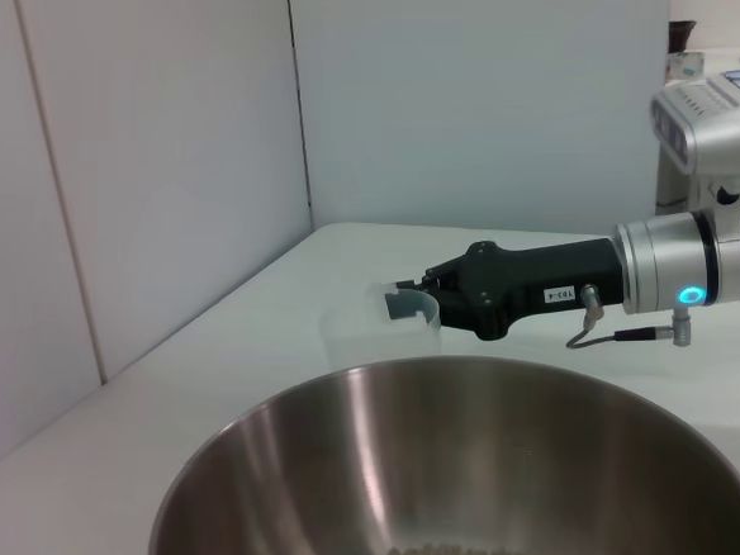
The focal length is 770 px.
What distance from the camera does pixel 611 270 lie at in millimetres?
458

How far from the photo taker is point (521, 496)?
383 mm

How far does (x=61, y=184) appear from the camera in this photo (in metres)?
0.531

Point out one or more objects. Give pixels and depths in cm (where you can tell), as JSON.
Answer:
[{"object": "bowl", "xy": [458, 472], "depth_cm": 39.4}, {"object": "clear grain cup", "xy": [368, 335]}]

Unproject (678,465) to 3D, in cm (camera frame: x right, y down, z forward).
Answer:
(12.9, 7.9, 32.4)

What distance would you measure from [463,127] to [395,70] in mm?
96

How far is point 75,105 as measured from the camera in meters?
0.538

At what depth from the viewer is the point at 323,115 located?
88.1 cm

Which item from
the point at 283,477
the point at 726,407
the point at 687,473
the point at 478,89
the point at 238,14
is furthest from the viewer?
the point at 478,89

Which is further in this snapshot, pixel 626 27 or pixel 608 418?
pixel 626 27

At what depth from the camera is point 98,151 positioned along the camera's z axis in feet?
1.847

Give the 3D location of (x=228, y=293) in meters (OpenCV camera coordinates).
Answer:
(-0.139, 0.016, 0.760)

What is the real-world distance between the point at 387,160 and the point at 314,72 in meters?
0.126

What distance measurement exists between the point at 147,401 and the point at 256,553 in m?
0.247

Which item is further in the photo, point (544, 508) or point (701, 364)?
point (701, 364)

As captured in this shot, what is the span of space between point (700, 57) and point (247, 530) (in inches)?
78.99

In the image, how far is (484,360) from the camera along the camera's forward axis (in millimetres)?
393

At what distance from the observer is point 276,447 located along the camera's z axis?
365 millimetres
